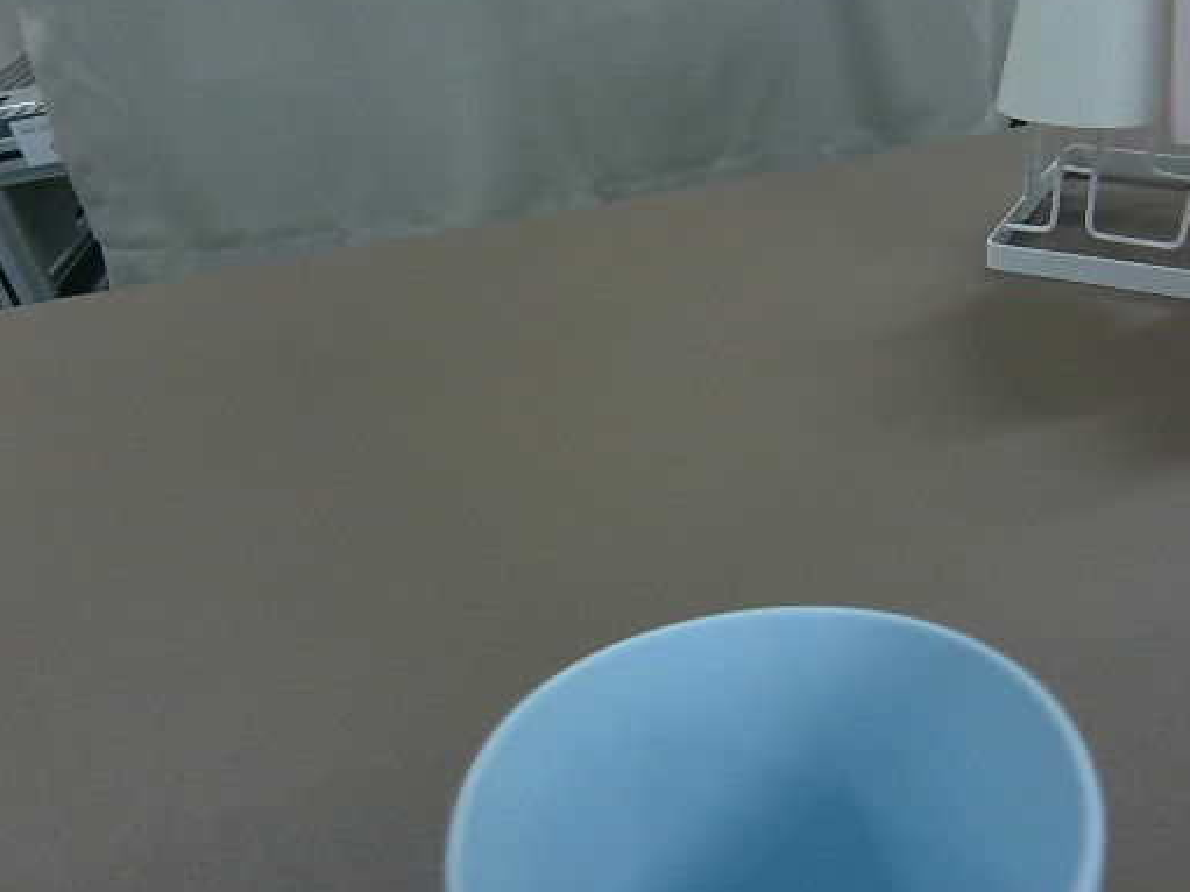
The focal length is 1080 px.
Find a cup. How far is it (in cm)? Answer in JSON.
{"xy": [832, 795], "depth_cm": 18.4}
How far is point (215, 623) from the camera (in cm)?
38.7
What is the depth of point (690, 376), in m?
0.487
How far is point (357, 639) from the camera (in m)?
0.371
